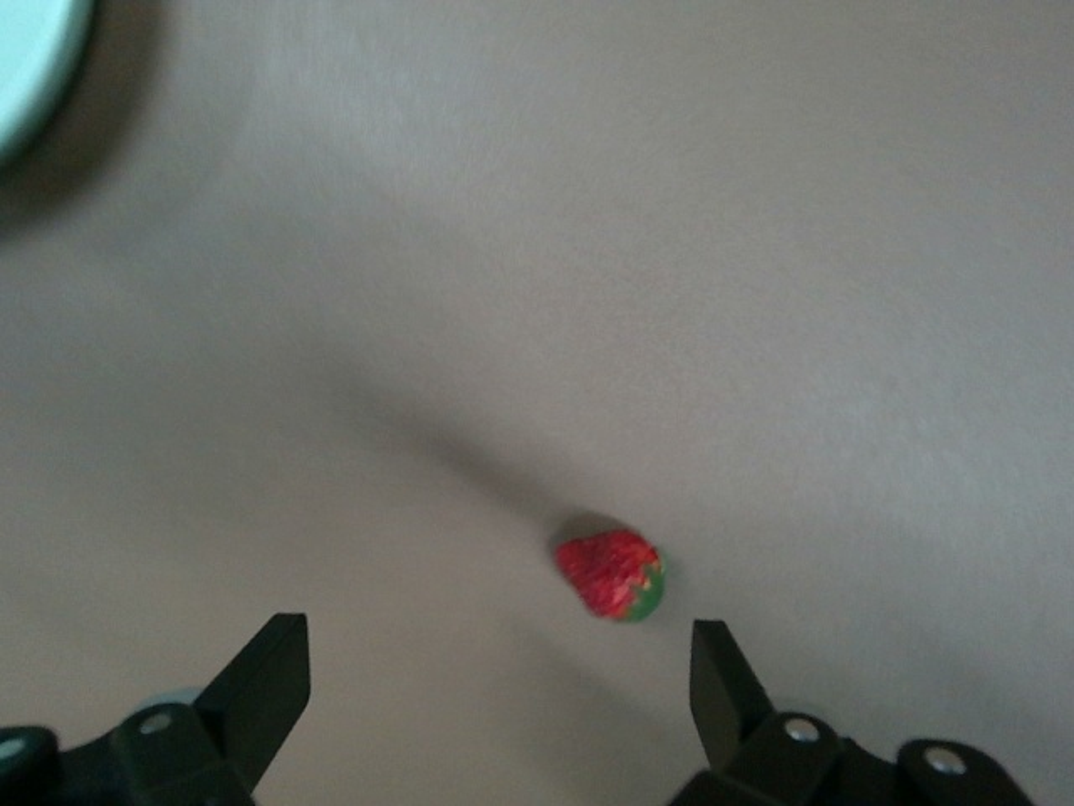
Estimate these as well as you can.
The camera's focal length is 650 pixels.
Tell me how far it is between the red strawberry at pixel column 613, row 570 and the pale mint plate at pixel column 42, row 32.
a. 25.9 cm b. 12.1 cm c. 55.1 cm
Answer: a
The red strawberry — how wide is it in reality? Give it in centimetres.
Answer: 3.1 cm
From the camera, how far is the red strawberry?
a. 22.6 cm b. 35.0 cm
Answer: a
